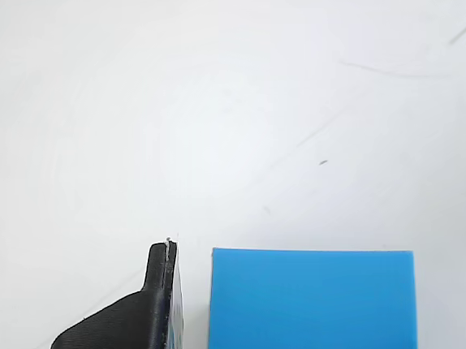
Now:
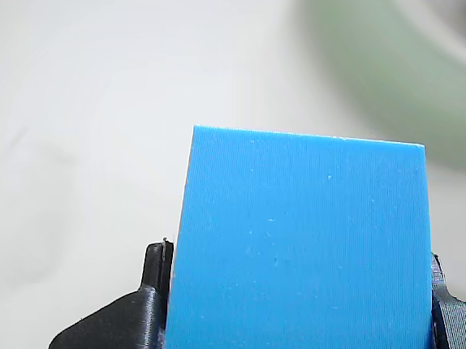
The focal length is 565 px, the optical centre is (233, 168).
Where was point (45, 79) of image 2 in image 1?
out of view
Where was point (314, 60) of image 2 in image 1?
out of view
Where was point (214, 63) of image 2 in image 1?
out of view
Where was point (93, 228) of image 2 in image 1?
out of view
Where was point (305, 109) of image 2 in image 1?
out of view
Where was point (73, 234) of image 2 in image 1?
out of view
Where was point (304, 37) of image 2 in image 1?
out of view
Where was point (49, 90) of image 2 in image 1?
out of view
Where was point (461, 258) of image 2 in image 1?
out of view
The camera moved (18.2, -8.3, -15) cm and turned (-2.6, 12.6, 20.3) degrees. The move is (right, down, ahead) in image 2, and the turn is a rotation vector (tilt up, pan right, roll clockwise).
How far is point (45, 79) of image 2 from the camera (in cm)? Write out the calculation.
Match in image 1: out of view, so can't triangulate
Estimated depth ≈ 40.1 cm
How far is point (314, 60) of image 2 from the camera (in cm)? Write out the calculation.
Match in image 1: out of view, so can't triangulate
Estimated depth ≈ 41.6 cm
